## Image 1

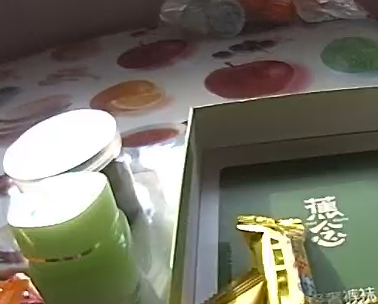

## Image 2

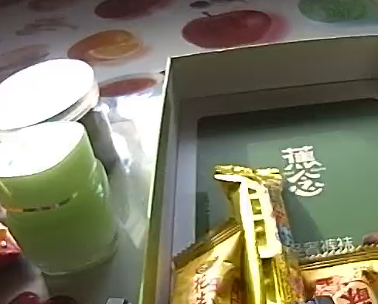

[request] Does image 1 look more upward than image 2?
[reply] Yes.
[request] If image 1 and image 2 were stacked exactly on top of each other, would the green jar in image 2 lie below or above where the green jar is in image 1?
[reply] Above.
